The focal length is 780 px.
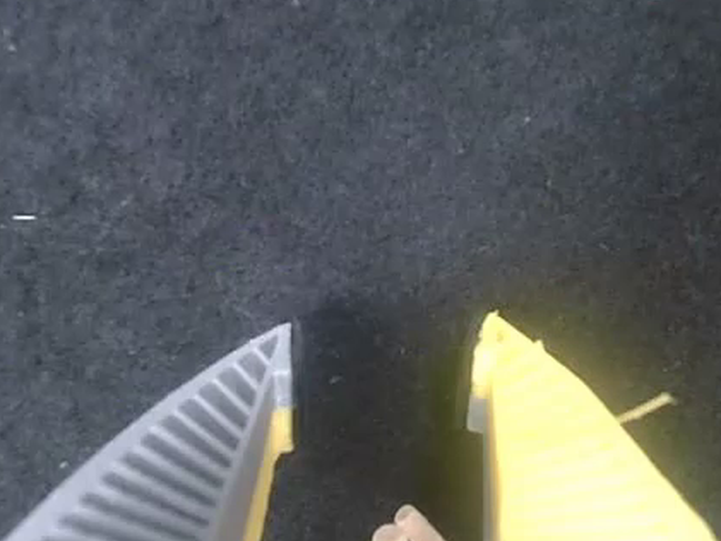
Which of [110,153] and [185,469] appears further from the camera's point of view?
[110,153]

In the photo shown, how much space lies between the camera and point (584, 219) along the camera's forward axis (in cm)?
12.7

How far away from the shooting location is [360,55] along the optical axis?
0.116 metres

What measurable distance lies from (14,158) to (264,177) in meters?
0.037

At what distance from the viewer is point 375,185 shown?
12.2 cm

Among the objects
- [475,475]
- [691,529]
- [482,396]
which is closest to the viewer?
[691,529]

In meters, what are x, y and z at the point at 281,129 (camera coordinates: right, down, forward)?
(-0.012, -0.022, 0.119)

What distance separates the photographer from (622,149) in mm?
124

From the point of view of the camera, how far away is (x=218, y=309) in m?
0.127

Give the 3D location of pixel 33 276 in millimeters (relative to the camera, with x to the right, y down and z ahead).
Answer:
(-51, 1, 123)

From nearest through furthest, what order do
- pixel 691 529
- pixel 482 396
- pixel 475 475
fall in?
pixel 691 529
pixel 482 396
pixel 475 475

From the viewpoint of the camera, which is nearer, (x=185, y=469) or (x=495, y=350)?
(x=185, y=469)

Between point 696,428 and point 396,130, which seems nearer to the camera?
point 396,130

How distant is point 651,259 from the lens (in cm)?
13.0

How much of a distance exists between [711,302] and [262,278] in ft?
0.251

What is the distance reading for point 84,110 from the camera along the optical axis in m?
0.116

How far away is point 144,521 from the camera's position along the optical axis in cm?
8.9

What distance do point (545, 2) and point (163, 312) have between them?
0.077m

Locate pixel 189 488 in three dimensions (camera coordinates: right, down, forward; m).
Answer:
(-0.020, 0.026, 0.093)

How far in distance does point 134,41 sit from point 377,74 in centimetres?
3.6

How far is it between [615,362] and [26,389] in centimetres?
9.8

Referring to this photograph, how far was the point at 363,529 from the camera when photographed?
140 mm
